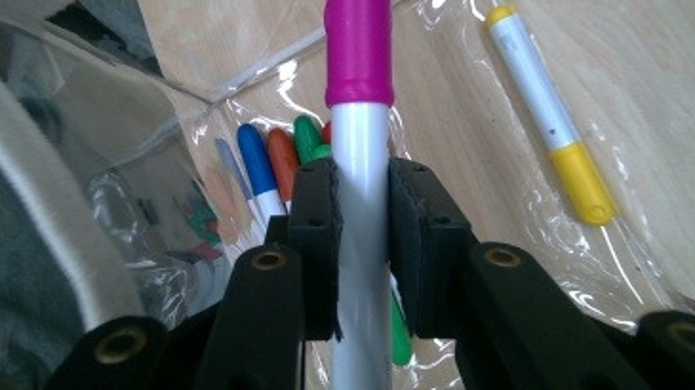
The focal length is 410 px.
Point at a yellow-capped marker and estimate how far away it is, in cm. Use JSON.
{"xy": [581, 179], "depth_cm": 22.0}
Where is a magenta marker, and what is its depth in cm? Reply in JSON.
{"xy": [357, 18], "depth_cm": 9.7}
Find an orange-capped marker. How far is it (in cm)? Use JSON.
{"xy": [282, 151], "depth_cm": 25.5}
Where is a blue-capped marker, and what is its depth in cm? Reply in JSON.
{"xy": [250, 143], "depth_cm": 25.8}
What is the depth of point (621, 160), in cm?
23.2
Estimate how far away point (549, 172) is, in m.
0.238
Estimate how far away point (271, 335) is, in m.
0.054
